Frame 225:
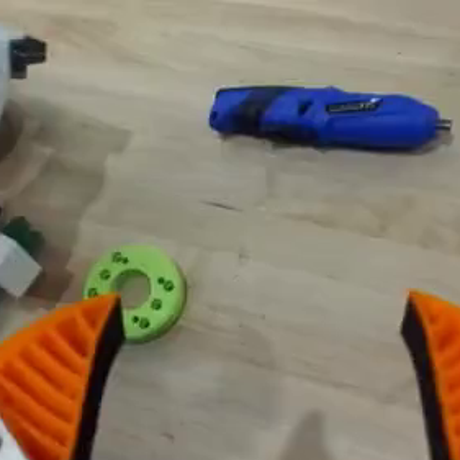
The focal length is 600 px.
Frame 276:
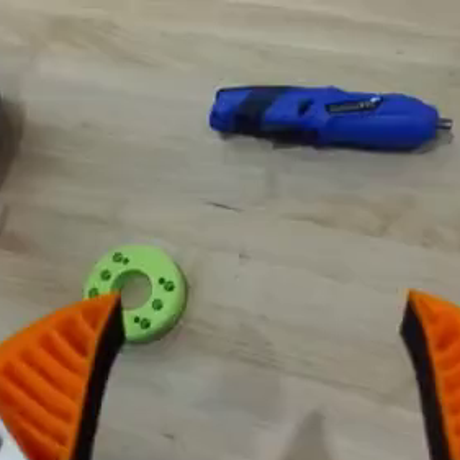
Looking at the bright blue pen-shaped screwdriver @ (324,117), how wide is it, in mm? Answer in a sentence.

In reality, the bright blue pen-shaped screwdriver @ (324,117) is 51 mm wide.

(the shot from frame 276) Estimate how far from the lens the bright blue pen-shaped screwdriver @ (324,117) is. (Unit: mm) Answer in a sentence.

The camera sees the bright blue pen-shaped screwdriver @ (324,117) at a depth of 529 mm.

